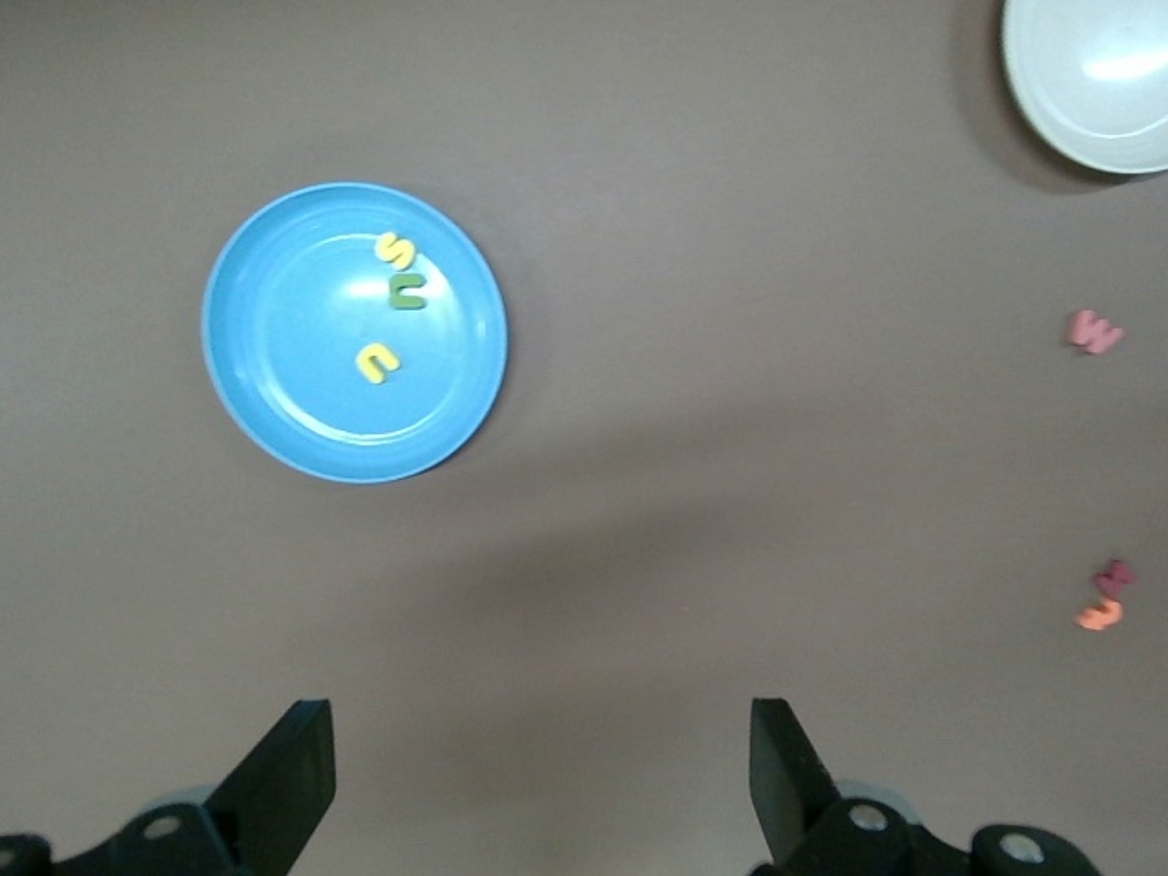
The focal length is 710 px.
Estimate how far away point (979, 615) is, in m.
0.554
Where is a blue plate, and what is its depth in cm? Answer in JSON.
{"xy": [354, 320], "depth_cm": 48.3}
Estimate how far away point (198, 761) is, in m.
0.542
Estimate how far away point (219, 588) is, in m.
0.518
